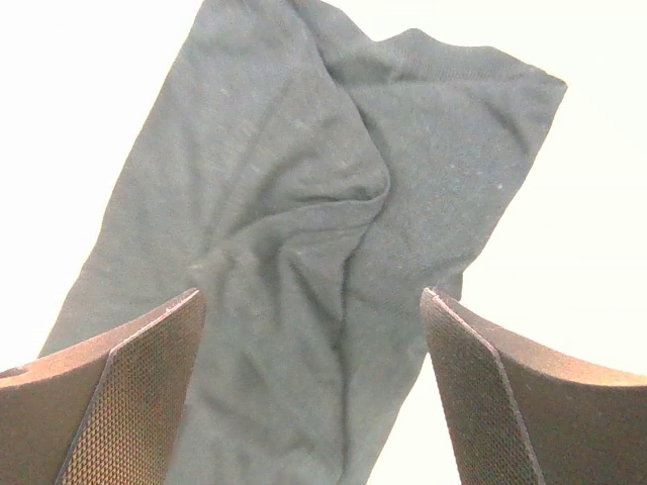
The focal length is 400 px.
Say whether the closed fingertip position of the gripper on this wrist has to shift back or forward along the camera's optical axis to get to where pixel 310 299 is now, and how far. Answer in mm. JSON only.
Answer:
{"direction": "forward", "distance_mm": 105}

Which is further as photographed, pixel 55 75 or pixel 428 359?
pixel 55 75

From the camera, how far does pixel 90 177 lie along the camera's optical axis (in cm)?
27.1

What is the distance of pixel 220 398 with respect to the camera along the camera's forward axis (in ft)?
0.847

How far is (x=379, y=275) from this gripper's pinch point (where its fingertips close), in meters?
0.109

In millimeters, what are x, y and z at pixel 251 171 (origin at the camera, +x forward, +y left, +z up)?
(260, 49, 48)

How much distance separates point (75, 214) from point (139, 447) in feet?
0.739

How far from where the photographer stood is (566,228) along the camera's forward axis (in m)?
0.240

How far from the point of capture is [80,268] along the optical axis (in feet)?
0.885

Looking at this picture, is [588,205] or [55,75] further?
[55,75]

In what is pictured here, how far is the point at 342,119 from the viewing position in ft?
0.836

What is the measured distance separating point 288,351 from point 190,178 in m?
0.131

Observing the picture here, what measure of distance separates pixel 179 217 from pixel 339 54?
150mm

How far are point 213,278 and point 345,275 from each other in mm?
86

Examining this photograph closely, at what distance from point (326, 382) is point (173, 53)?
0.791 ft

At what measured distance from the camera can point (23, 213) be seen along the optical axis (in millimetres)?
275

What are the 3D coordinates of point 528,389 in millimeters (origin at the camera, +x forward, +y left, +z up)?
(71, -36, -26)

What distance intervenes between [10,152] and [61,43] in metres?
0.084

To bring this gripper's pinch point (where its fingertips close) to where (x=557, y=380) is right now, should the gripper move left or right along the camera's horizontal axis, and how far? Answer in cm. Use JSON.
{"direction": "right", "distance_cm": 4.4}

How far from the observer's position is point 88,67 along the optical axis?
272 mm

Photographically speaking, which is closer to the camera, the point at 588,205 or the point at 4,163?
the point at 588,205

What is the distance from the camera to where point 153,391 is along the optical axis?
4.18 inches

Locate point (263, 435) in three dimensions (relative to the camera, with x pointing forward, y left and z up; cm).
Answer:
(25.5, 4.1, -12.4)

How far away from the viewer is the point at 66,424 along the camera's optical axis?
0.072 metres

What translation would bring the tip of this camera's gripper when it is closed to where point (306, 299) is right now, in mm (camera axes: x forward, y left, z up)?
(105, 6, -16)
